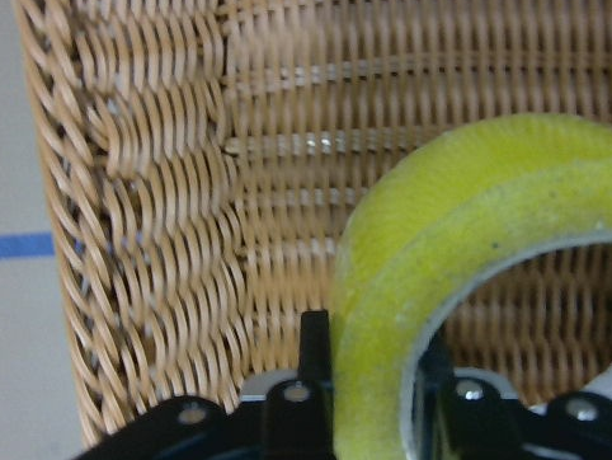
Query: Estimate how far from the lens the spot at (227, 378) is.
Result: 8.8 inches
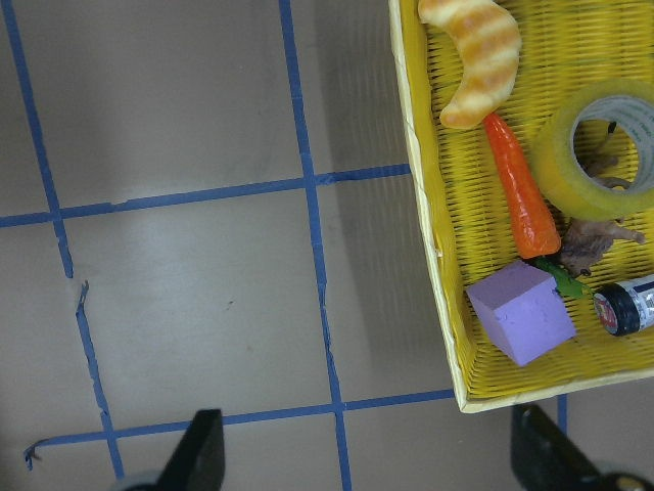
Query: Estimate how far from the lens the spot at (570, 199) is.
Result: 15.3 inches
